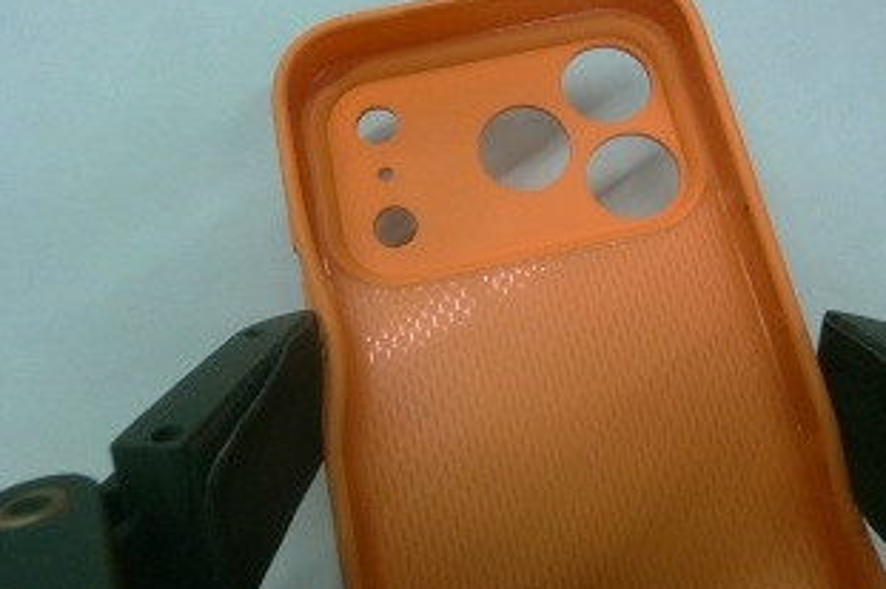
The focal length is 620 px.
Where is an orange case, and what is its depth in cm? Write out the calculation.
Position in the image: (593, 496)
Edges: (329, 372), (793, 301)
Apparent size = √((793 - 329)² + (372 - 301)²) = 469 px
Actual size ≈ 6.5 cm
Distance from the camera = focal length × actual size / apparent size = 620 × 6.5 / 469 = 8.6 cm
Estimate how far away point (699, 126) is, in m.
0.096
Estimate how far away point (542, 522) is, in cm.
8.3
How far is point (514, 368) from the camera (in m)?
0.089
